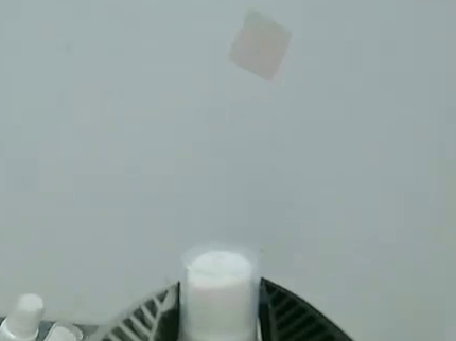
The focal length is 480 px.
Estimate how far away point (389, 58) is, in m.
0.59
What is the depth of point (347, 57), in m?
0.57
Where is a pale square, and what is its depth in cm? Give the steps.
Pixel: (259, 46)
Endpoints: (248, 70), (272, 20)
Apparent size = √((272 - 248)² + (70 - 20)²) = 55 px
True size ≈ 5.8 cm
Depth = focal length × true size / apparent size = 480 × 5.8 / 55 = 50.6 cm
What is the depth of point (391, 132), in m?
0.63
